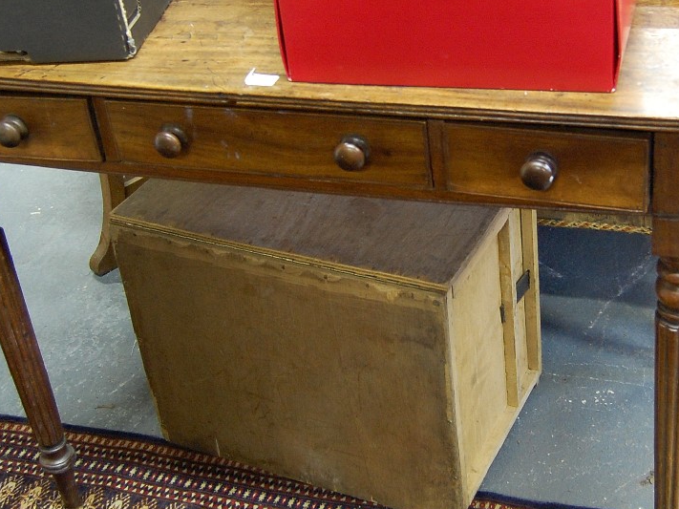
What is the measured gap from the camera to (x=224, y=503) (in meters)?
1.92

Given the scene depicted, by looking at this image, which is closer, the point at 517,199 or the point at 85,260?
the point at 517,199

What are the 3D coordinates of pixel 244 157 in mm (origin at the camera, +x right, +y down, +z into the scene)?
(-124, -128, 1423)

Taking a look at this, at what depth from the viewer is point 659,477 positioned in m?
1.50

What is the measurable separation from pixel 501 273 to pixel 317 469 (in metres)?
0.47

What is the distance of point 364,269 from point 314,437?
378 mm

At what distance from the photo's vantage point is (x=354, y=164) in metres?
1.35

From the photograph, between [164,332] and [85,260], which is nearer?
[164,332]

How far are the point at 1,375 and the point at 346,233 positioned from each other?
0.97 metres

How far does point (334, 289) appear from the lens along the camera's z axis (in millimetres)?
1691

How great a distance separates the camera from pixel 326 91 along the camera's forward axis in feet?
4.34

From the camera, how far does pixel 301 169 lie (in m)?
1.40

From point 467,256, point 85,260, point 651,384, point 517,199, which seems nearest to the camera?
point 517,199

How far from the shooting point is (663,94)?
1.21 meters

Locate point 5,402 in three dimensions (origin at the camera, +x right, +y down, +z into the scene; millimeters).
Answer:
(-692, 306, 2230)

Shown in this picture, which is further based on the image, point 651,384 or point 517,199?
point 651,384

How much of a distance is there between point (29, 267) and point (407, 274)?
4.30ft

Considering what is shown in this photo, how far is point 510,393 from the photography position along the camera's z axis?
6.58 feet

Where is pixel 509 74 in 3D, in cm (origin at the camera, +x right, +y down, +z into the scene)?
(20, -21, 126)

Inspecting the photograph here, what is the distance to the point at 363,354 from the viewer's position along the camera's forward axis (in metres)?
1.73

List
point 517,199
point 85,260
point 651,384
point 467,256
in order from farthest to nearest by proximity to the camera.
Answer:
point 85,260 > point 651,384 > point 467,256 > point 517,199

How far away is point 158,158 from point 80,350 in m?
0.97

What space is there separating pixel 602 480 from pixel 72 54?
113 cm
